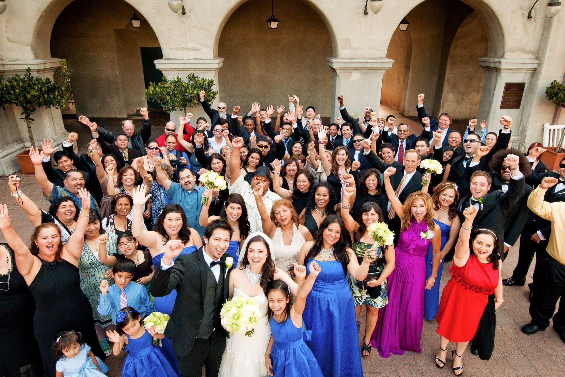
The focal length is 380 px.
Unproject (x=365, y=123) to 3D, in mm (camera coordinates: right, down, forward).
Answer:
(1729, -1379, 8345)

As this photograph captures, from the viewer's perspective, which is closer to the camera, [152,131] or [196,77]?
[196,77]

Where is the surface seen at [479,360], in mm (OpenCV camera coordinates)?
(2186, 1924, 4492)

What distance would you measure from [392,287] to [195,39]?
7.97 meters

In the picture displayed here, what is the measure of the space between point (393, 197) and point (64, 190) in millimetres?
4106

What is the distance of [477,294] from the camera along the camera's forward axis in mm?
3981

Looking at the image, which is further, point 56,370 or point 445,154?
point 445,154

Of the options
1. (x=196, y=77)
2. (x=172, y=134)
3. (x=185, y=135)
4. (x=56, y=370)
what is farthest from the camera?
(x=196, y=77)

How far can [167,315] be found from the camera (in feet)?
10.8

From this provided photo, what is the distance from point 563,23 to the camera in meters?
10.3

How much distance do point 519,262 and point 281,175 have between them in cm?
361

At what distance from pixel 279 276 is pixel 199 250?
71cm

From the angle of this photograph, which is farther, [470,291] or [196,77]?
[196,77]

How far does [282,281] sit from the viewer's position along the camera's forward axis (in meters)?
3.18

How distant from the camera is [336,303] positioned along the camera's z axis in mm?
3619

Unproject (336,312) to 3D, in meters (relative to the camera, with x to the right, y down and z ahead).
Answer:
(0.49, 1.16, 3.62)

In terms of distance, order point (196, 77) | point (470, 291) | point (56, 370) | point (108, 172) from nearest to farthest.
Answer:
point (56, 370), point (470, 291), point (108, 172), point (196, 77)

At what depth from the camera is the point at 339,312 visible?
12.0ft

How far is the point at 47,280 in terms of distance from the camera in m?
3.18

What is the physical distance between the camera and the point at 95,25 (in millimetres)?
14052

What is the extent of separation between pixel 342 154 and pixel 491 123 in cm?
766

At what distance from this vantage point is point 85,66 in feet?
47.9

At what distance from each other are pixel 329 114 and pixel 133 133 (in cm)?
985
